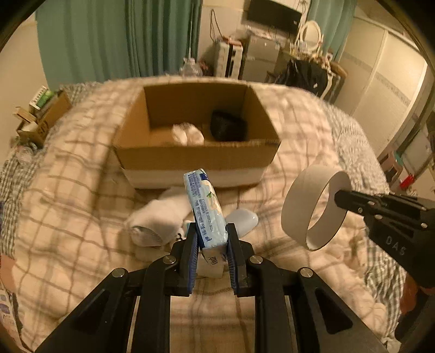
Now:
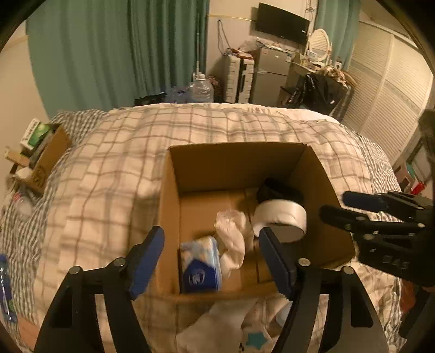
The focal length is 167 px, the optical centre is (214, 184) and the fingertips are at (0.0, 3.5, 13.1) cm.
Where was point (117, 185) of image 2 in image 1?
[106, 121]
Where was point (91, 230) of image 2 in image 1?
[81, 150]
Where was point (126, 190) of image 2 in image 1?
[111, 123]
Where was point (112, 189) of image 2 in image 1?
[102, 123]
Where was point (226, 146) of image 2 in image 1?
[186, 86]
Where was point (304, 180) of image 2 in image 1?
[247, 111]
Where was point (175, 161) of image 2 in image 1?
[147, 97]
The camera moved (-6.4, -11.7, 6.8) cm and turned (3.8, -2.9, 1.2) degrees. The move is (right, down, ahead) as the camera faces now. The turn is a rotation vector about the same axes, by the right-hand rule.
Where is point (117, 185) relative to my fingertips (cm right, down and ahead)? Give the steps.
Match in image 1: (106, 121)
Lens distortion: too large to triangulate
Depth ≈ 25.3 cm
Right of the camera ≈ -16.6 cm
Down from the camera ≈ 0.3 cm
Offset = (right, down, depth) − fingertips = (-16.6, 0.3, 25.3) − (0.0, 3.5, 13.1) = (-16.6, -3.2, 12.2) cm
Is that point where the fingertips would close? no
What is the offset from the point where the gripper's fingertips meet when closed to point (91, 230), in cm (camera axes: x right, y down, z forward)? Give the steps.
Match in image 1: (81, 150)
Lens distortion: too large to triangulate
Depth ≈ 19.7 cm
Right of the camera ≈ -18.6 cm
Down from the camera ≈ 7.1 cm
Offset = (right, down, depth) − fingertips = (-18.6, 7.1, 19.7) − (0.0, 3.5, 13.1) = (-18.6, 3.6, 6.6) cm
Is that point where the fingertips would close? no
